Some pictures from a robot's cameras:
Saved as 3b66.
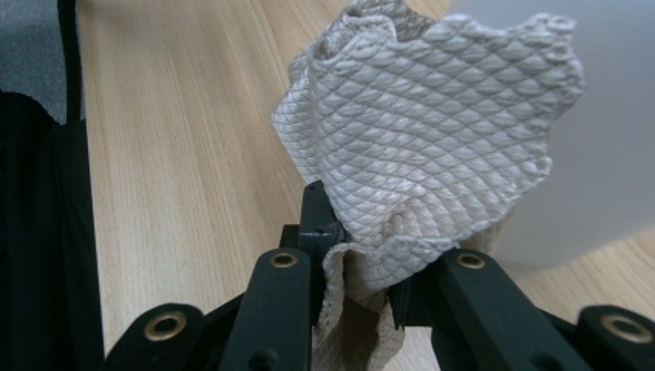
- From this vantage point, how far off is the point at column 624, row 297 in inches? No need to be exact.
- About 5 in.
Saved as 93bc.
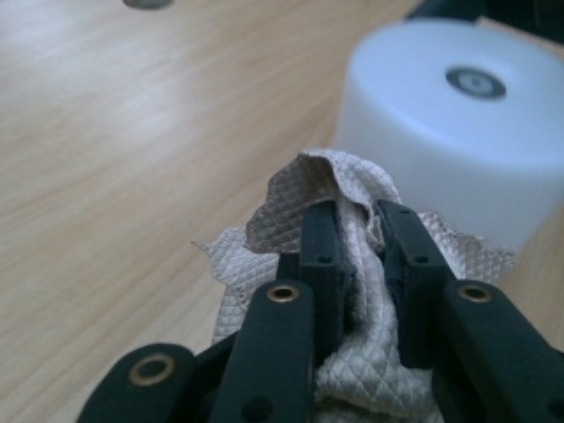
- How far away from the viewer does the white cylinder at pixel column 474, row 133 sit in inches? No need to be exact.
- About 4 in.
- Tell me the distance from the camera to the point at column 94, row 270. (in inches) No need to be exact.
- About 8 in.
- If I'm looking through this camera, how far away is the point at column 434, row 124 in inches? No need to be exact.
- About 4 in.
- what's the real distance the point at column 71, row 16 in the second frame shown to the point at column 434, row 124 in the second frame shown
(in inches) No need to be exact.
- About 15 in.
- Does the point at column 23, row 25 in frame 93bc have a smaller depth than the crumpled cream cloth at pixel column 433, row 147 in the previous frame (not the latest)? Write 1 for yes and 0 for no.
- 0
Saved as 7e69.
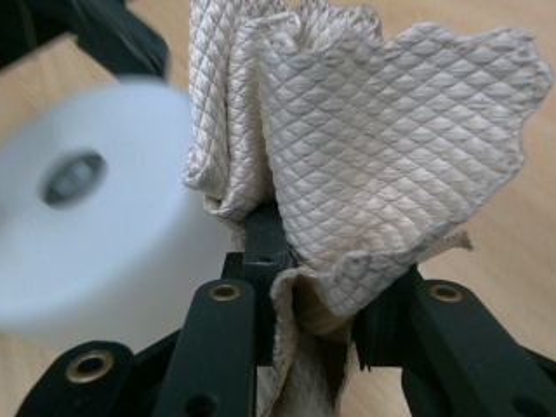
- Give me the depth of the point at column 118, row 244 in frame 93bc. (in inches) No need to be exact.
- About 8 in.
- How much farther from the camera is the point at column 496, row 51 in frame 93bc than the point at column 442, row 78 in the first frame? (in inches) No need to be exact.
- 3 in.
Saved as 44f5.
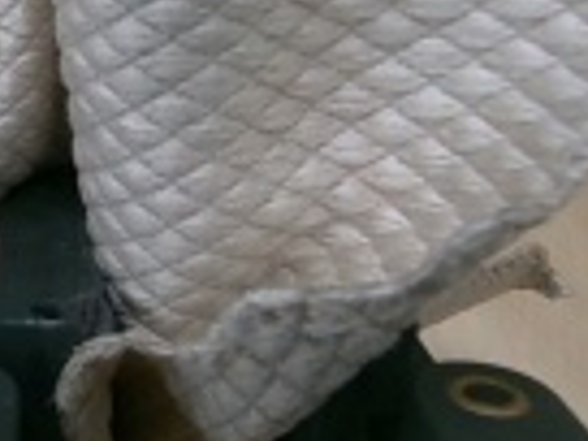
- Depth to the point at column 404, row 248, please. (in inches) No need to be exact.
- About 3 in.
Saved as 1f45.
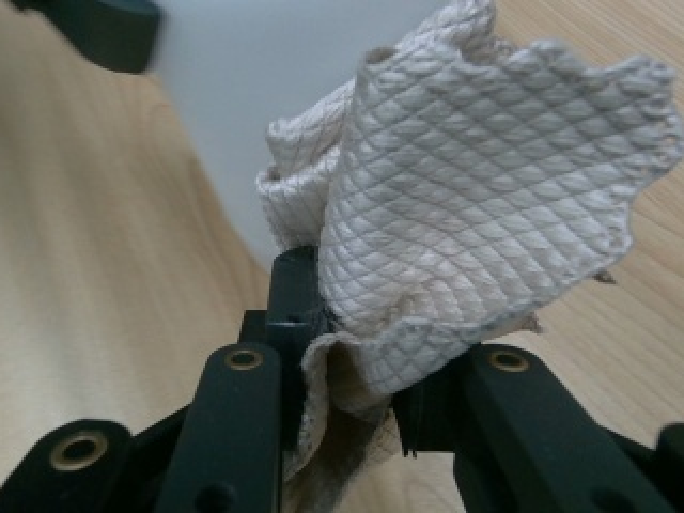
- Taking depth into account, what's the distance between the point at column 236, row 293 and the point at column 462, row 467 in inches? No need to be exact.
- About 5 in.
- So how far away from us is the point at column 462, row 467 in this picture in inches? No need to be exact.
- About 3 in.
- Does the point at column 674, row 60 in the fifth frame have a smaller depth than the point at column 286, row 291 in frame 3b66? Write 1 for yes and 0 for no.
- 0
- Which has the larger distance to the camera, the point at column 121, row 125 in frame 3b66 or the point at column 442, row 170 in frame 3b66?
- The point at column 121, row 125 in frame 3b66.
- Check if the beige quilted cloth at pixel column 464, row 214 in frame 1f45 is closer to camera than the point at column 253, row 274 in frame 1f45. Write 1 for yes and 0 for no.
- 1
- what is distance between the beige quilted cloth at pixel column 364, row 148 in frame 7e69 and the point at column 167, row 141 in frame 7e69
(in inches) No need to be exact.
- About 2 in.
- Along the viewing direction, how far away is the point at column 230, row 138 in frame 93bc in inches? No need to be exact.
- About 11 in.
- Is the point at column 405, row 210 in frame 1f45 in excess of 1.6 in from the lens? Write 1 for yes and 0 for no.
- 1
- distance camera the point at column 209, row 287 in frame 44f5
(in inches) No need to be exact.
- About 3 in.
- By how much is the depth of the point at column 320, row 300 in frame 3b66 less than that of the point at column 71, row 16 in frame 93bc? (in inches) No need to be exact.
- 12 in.
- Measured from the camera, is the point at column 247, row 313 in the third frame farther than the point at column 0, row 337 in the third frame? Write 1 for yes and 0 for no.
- 0
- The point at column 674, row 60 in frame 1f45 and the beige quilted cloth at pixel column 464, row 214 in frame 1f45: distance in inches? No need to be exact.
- About 8 in.
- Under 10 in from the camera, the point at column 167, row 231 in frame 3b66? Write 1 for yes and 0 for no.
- 1
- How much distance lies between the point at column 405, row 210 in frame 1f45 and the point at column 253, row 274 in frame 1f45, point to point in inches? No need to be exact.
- About 5 in.
